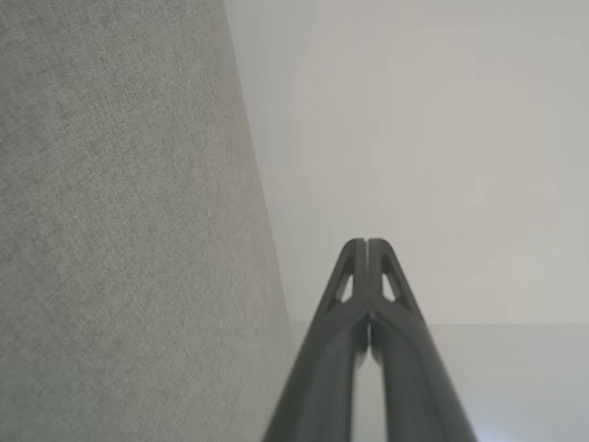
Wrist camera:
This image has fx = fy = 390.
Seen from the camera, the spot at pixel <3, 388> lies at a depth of 168 mm.
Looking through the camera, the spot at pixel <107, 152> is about 206 mm away.
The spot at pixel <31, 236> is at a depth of 173 mm.
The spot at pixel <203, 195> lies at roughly 303 mm from the camera.
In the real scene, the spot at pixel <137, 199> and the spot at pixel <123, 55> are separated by 75 mm, point to point.
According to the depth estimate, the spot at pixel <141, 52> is 224 mm from the camera.
